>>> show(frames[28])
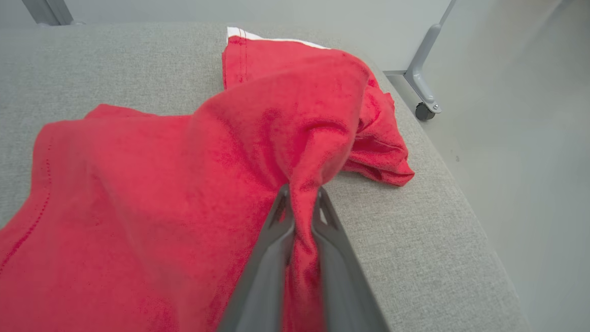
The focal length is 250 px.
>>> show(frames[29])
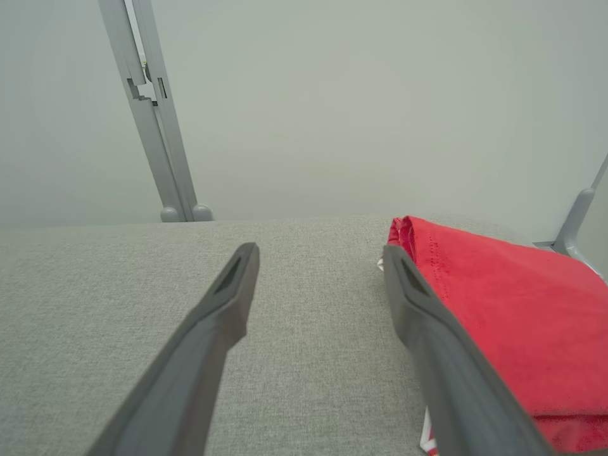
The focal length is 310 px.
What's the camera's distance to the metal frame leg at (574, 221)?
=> Maybe 78.4 cm.
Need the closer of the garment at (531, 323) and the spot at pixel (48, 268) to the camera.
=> The garment at (531, 323) sits closer.
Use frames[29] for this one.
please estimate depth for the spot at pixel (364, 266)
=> That's 31.7 cm.
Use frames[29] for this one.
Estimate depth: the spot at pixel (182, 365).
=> Approximately 6.5 cm.
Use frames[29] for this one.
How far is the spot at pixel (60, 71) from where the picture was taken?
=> 54.3 cm from the camera.
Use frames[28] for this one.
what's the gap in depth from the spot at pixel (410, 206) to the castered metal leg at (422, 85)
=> 67.1 cm, approximately.
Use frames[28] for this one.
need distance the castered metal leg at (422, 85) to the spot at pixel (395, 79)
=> They're about 10.5 cm apart.
